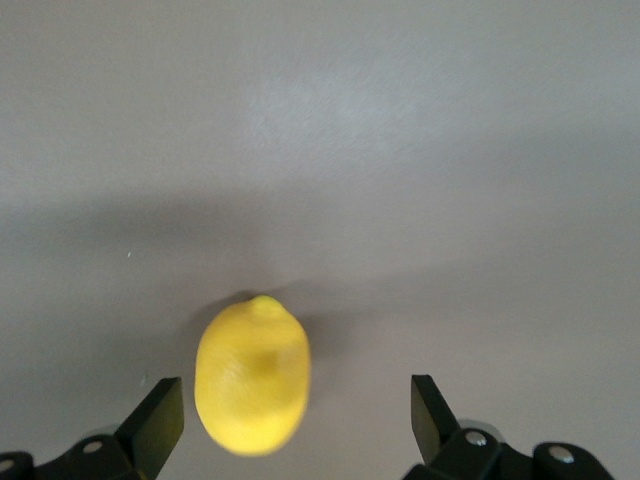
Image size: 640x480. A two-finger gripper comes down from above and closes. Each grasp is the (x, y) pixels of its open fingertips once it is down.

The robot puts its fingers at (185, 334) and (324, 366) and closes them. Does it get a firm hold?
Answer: Yes

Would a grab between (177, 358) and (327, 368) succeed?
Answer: Yes

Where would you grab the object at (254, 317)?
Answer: [[178, 370], [326, 369]]

